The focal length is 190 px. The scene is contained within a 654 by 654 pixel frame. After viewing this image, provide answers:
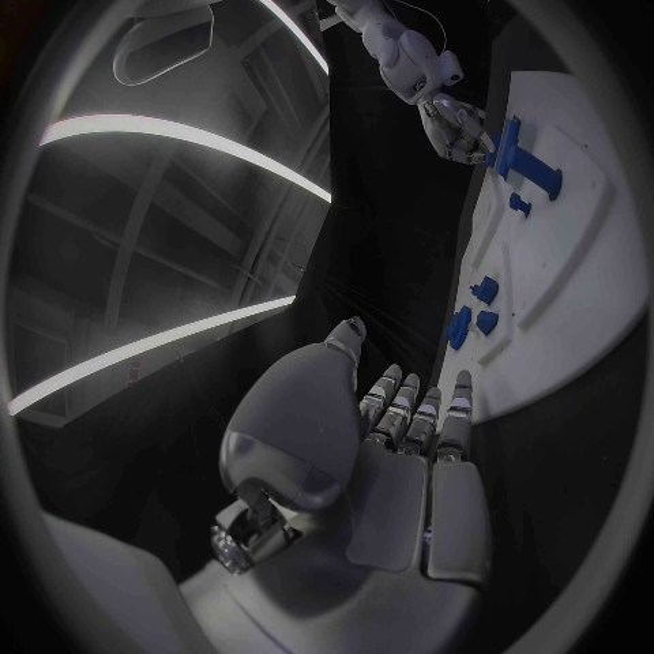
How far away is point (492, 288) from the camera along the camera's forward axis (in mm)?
137
